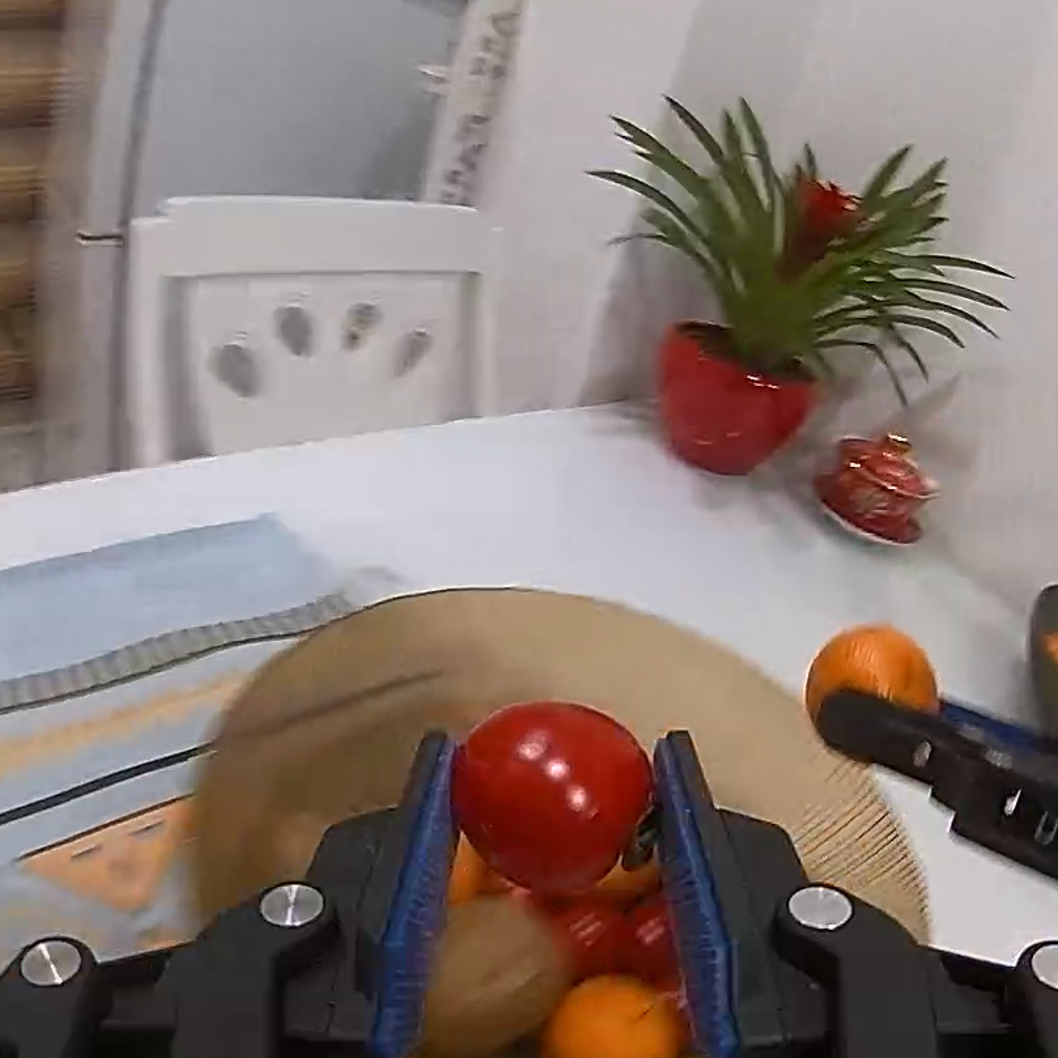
Question: A tally swapped the sizes of the two items. Which item, the red pot at pixel (730,416) or the small red tomato at pixel (548,782), did it record as the large one?
(A) the red pot
(B) the small red tomato
Answer: (B)

Question: Which would hide a smaller part of the camera image when carried close to the lens, the red pot at pixel (730,416) or the small red tomato at pixel (548,782)?
(A) the small red tomato
(B) the red pot
Answer: (A)

Question: Counting pixel columns from the left edge, does the red pot at pixel (730,416) come before the middle column?
(A) yes
(B) no
Answer: (B)

